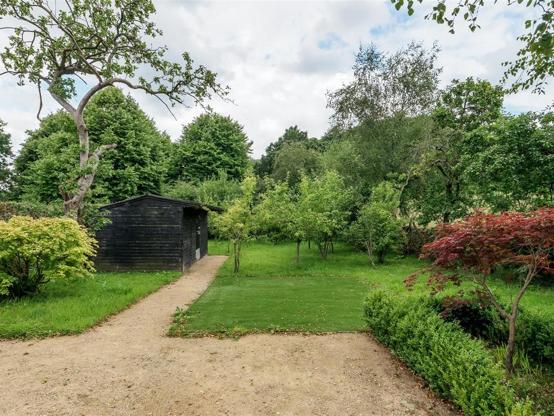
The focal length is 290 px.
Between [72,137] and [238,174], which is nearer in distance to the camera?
[72,137]

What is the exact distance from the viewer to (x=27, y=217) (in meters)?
7.94

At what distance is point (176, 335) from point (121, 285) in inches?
197

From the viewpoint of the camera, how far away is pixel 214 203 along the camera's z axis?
69.8 ft

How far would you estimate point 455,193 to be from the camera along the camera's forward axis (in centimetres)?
1462

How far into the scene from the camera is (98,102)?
69.1 ft

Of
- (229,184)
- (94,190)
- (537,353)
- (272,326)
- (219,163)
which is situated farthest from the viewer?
(219,163)

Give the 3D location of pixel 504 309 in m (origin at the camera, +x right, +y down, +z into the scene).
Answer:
(4.06, 1.82, 5.14)

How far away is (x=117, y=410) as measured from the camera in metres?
3.51

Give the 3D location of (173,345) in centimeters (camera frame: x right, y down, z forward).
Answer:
(-196, 260, 541)

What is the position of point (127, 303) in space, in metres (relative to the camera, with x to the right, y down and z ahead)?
(-4.22, 2.68, 8.04)

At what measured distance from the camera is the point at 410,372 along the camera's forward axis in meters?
4.37

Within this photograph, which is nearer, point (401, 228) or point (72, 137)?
point (401, 228)

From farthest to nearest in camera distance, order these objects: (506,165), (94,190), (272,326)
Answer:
1. (94,190)
2. (506,165)
3. (272,326)

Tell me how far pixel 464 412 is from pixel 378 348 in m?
2.13

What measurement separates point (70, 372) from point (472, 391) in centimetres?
546

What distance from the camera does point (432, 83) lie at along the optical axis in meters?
16.4

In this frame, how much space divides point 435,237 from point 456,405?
311 centimetres

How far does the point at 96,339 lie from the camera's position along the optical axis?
5668 mm

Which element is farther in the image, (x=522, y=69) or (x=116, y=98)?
(x=116, y=98)

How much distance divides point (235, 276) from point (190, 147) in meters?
21.3

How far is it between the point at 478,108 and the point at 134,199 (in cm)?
1667

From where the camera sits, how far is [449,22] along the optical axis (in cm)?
433
